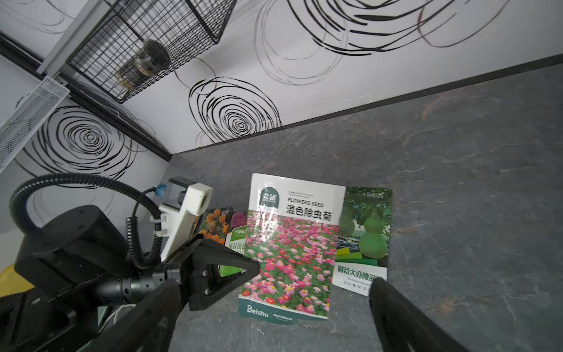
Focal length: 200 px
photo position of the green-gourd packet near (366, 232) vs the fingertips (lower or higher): higher
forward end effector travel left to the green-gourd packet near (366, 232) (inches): 8.2
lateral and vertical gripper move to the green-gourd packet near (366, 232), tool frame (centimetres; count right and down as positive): [15.8, 15.2]
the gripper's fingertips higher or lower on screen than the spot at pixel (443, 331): higher
